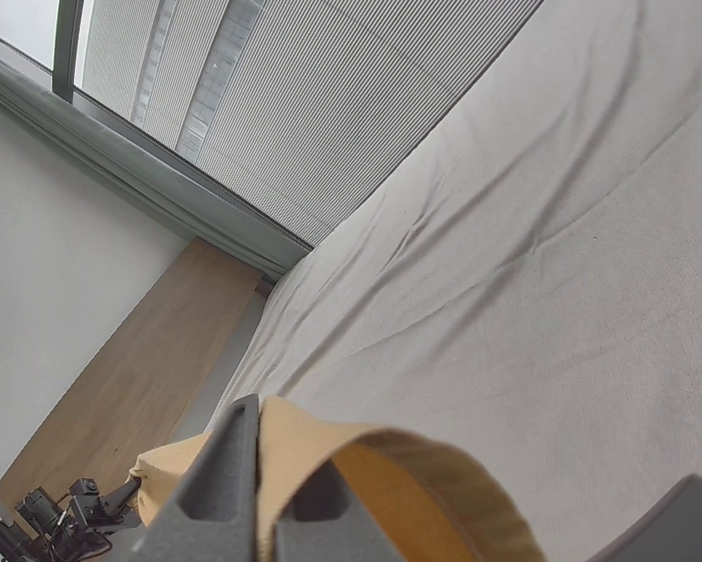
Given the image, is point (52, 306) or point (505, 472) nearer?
point (505, 472)

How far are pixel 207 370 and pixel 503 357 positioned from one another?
3.580 feet

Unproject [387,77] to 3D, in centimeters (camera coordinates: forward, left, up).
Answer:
(92.9, -15.7, 66.2)

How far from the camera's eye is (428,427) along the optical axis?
338 millimetres

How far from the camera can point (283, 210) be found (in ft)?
4.482

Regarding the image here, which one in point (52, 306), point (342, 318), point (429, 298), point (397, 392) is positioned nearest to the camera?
point (397, 392)

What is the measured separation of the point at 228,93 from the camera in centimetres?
102.4

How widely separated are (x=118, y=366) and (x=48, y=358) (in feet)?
0.889

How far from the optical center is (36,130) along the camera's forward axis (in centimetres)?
98.8

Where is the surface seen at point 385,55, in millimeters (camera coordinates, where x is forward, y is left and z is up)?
(880, -153, 718)

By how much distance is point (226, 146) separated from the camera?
3.908ft

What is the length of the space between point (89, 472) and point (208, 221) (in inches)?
43.10

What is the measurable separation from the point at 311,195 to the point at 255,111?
1.382ft

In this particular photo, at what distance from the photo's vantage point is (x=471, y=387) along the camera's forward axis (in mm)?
328

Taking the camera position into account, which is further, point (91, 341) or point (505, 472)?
point (91, 341)

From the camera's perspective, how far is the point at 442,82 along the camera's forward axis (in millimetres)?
911

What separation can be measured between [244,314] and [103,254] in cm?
71.9

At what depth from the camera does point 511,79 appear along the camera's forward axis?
0.591m

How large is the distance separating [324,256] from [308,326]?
0.348m

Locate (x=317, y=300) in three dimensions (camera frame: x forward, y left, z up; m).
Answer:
(0.891, 0.093, -0.055)

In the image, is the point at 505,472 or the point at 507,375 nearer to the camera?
the point at 505,472

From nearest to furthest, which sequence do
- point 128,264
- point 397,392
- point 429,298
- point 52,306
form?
point 397,392 < point 429,298 < point 52,306 < point 128,264

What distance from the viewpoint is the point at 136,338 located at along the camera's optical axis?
0.992 m
